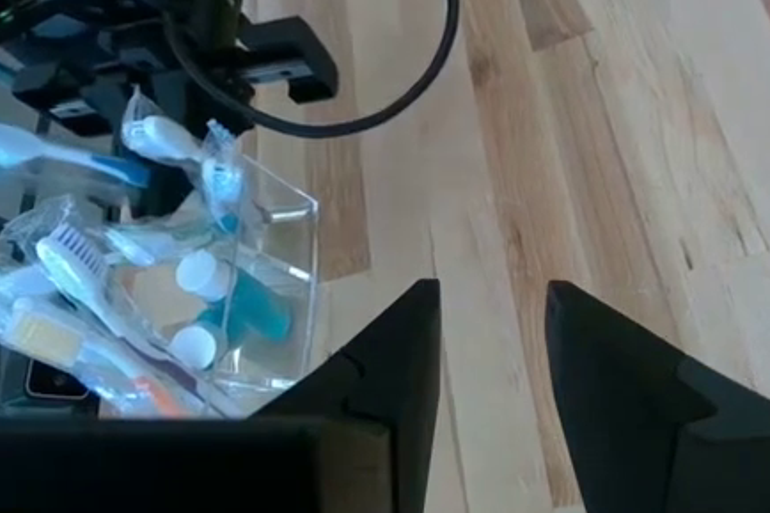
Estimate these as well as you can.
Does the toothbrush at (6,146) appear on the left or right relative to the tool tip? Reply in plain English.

My answer: left.

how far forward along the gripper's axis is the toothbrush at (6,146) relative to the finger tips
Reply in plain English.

12.7 cm.

